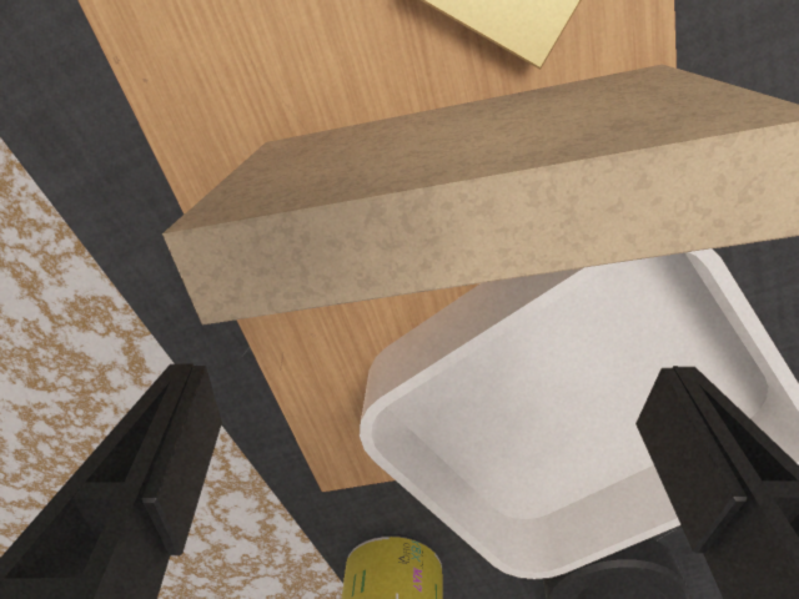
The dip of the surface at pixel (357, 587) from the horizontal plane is 90°.
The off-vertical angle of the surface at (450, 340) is 0°.
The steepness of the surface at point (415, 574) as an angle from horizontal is 90°.
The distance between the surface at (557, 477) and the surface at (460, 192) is 239 millimeters.
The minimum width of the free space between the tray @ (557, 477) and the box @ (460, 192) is 24 millimeters.
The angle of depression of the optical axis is 60°.
